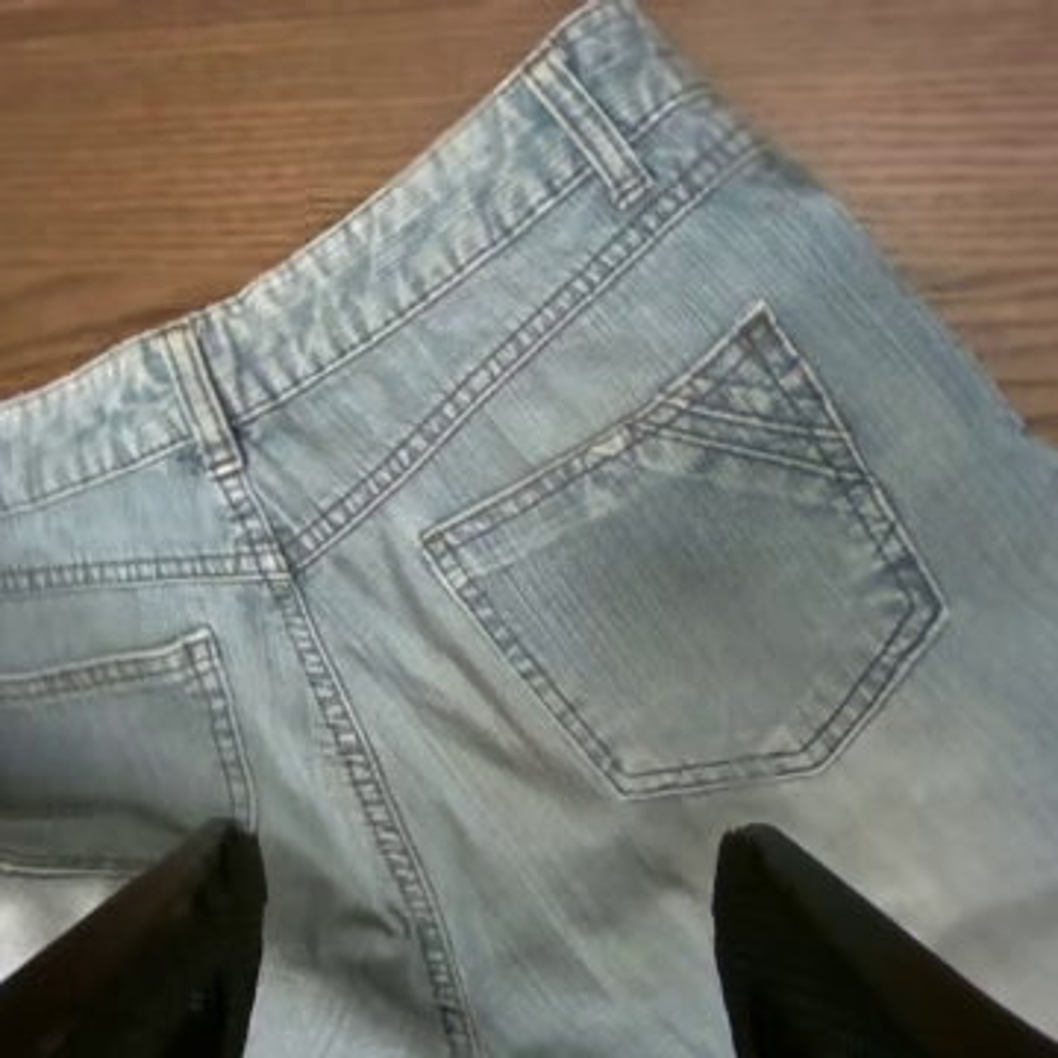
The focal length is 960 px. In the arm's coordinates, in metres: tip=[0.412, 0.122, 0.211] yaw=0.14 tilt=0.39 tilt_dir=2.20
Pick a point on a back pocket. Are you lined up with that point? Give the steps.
Back pocket: pixel (692, 583)
Going straight down, the gripper lands at: (616, 578)
Gap right in the picture ≈ 0.024 m
Gap up in the picture ≈ 0.000 m
Picture right, in the arm's axes = (cos(yaw), sin(yaw)) = (cos(0.14), sin(0.14)) = (0.990, 0.140)
Picture up, in the arm's axes = (-sin(yaw), cos(yaw)) = (-0.140, 0.990)
Move = gap right × picture right + gap up × picture up = 0.024 × (0.990, 0.140) + 0.000 × (-0.140, 0.990) = (0.024, 0.003) m
Goal = tip + move = (0.412, 0.122) + (0.024, 0.003) = (0.436, 0.125) m
Length of the move = √(0.024² + 0.003²) = 0.024 m
Lined up (within 0.02 m)? 0.024 ≥ 0.02, so no
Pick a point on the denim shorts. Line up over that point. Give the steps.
Denim shorts: pixel (542, 553)
Going straight down, the gripper lands at: (616, 578)
Gap right in the picture ≈ -0.024 m
Gap up in the picture ≈ 0.007 m
Picture right, in the arm's axes = (cos(yaw), sin(yaw)) = (cos(0.14), sin(0.14)) = (0.990, 0.140)
Picture up, in the arm's axes = (-sin(yaw), cos(yaw)) = (-0.140, 0.990)
Move = gap right × picture right + gap up × picture up = -0.024 × (0.990, 0.140) + 0.007 × (-0.140, 0.990) = (-0.025, 0.004) m
Goal = tip + move = (0.412, 0.122) + (-0.025, 0.004) = (0.387, 0.126) m
Length of the move = √((-0.025)² + 0.004²) = 0.025 m
Lined up before moving (within 0.02 m)? 0.025 ≥ 0.02, so no
